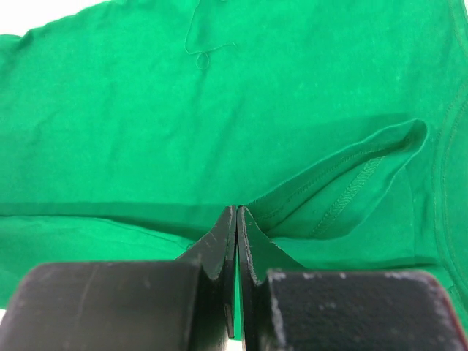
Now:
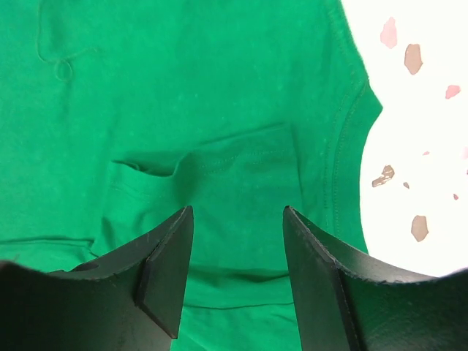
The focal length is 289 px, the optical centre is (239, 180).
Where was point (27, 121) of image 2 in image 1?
[164, 101]
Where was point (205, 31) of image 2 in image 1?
[330, 30]
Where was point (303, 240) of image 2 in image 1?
on the gripper
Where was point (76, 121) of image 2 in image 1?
[206, 102]
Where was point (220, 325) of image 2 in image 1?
hidden
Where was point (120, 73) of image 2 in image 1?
[250, 63]
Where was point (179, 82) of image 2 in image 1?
[302, 72]
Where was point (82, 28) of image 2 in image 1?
[223, 27]
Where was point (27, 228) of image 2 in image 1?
[147, 193]
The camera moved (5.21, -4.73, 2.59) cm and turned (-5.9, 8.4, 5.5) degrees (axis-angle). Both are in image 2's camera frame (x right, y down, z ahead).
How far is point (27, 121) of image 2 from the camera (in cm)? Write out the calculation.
Same point in image 1: (164, 101)
Lens distortion: small
With the camera's turn undone = (164, 101) rotated by (5.9, -8.4, -5.5) degrees = (104, 73)
Disparity in x = 104 − 27 = 77 px
Pixels from centre = 104 − 239 = -135 px
Depth = (focal length × move right − pixels from centre × move ahead) / disparity = (289 × 5.21 − (-135) × 2.59) / 77 = (1505.69 − (-349.65)) / 77 = 1855.34 / 77 = 24.1 cm
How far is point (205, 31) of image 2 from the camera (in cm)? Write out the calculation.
Same point in image 1: (330, 30)
Lens distortion: small
With the camera's turn undone = (330, 30) rotated by (5.9, -8.4, -5.5) degrees = (273, -11)
Disparity in x = 273 − 205 = 68 px
Pixels from centre = 273 − 239 = 34 px
Depth = (focal length × move right − pixels from centre × move ahead) / disparity = (289 × 5.21 − 34 × 2.59) / 68 = (1505.69 − 88.06) / 68 = 1417.63 / 68 = 20.8 cm
